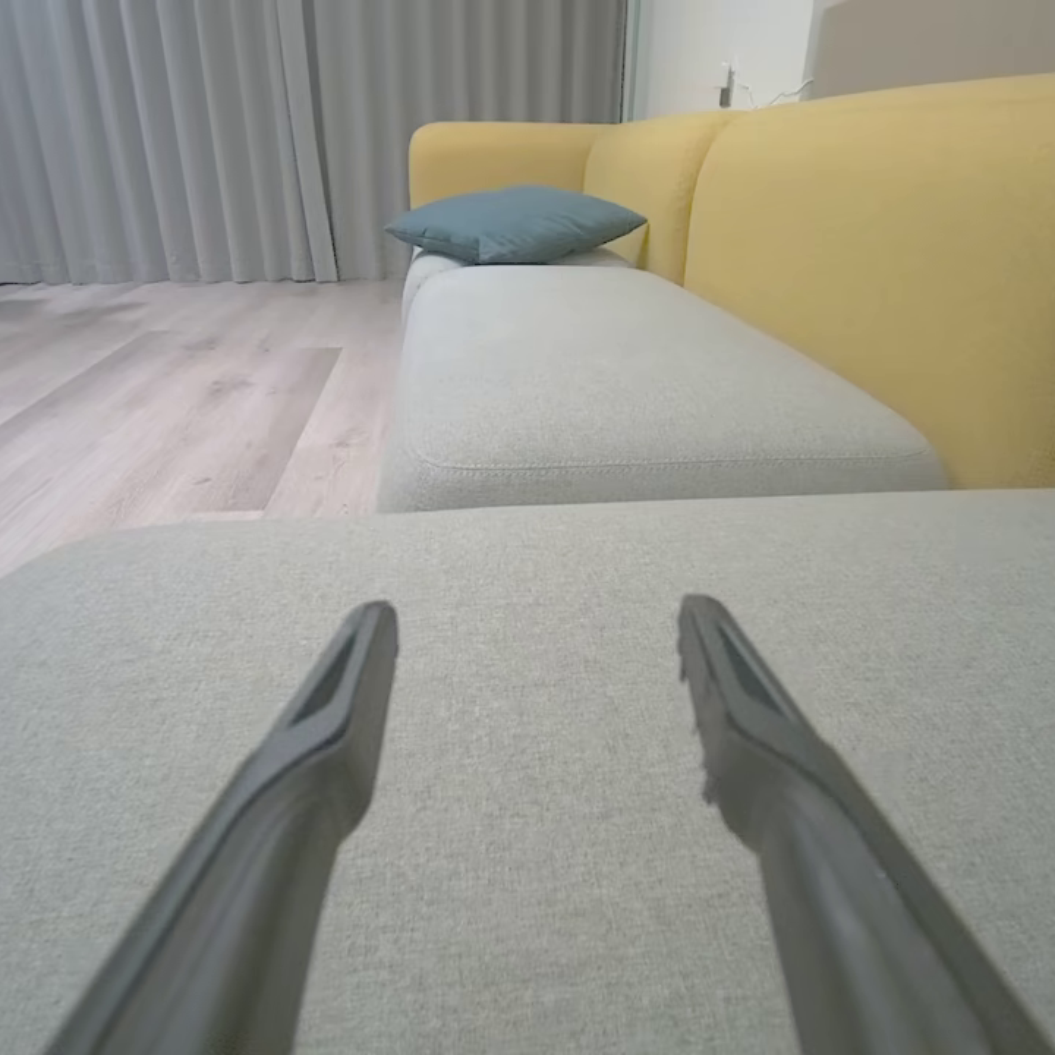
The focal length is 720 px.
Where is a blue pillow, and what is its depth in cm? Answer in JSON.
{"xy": [512, 223], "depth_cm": 162.4}
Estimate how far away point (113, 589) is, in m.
0.39
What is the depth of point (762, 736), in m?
0.08
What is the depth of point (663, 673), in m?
0.31
